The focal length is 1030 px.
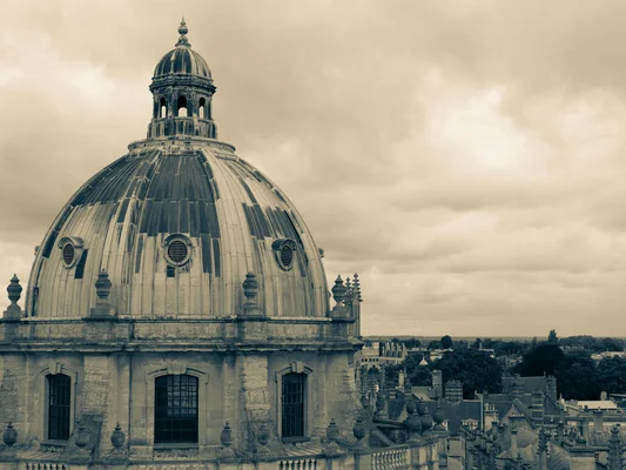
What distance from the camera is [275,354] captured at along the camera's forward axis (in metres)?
49.1

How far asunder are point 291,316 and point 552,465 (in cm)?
3402

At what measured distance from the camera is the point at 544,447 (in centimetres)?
7292

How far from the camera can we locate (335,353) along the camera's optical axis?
5175cm

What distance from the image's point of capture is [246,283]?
47.8 metres

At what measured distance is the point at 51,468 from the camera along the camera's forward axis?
4565 centimetres

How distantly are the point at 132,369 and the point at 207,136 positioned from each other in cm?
1424

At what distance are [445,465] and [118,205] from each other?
2334cm

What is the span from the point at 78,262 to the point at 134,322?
4816mm

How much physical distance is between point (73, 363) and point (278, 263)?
10.9 metres

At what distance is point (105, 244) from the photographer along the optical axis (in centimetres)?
4925

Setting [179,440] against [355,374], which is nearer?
[179,440]

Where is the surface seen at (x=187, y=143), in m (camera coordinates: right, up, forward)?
(-6.58, 4.77, 53.95)

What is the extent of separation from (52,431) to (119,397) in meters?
5.25

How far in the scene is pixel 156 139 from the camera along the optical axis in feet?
178

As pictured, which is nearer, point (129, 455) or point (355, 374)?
point (129, 455)

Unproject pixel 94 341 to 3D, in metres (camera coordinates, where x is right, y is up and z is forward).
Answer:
(-9.92, -4.83, 46.75)

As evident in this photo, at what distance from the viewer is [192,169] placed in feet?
171

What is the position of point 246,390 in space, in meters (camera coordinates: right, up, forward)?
(-3.05, -7.10, 46.99)

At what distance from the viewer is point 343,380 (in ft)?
170
